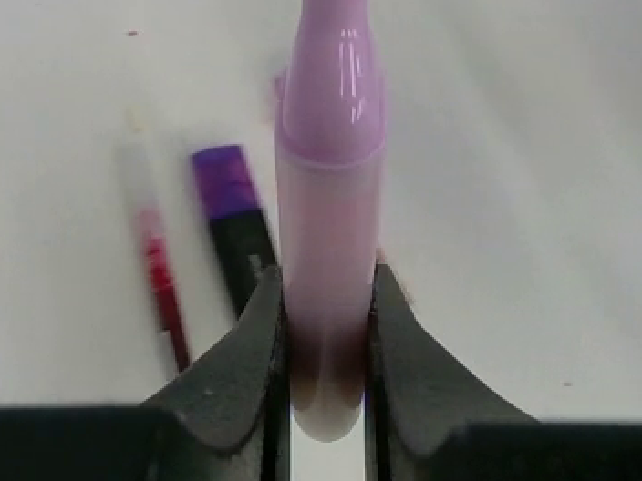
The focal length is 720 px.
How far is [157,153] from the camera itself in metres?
0.325

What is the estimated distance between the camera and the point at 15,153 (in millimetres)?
299

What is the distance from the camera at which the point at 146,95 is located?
331 mm

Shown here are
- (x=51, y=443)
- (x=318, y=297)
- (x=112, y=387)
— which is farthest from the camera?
(x=112, y=387)

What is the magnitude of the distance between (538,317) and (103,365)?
22.8 cm

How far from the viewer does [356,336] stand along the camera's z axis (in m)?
0.120

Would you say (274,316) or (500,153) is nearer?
(274,316)

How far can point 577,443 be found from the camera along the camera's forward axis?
0.034m

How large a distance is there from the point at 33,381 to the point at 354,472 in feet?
0.462

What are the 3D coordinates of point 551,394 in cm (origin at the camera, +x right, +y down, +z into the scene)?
(12.1, 8.1, 37.9)

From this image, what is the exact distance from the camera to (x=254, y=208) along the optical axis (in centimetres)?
32.2

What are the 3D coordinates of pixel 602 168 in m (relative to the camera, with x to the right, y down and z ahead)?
(0.178, -0.046, 0.445)

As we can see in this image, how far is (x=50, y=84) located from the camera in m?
0.313

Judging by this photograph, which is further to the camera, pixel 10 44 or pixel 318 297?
pixel 10 44

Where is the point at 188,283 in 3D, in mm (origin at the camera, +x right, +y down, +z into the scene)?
(-57, 18, 315)

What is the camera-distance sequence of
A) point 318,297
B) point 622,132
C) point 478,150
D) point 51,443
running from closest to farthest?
point 51,443 < point 318,297 < point 478,150 < point 622,132

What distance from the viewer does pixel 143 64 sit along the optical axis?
33.4 cm

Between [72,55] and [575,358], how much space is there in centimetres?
30.1

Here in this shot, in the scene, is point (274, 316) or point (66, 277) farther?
point (66, 277)

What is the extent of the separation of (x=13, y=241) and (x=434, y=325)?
0.198 m

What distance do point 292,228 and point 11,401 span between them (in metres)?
0.216

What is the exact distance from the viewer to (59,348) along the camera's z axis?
0.286m

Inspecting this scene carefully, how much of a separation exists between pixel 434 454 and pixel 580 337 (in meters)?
0.383
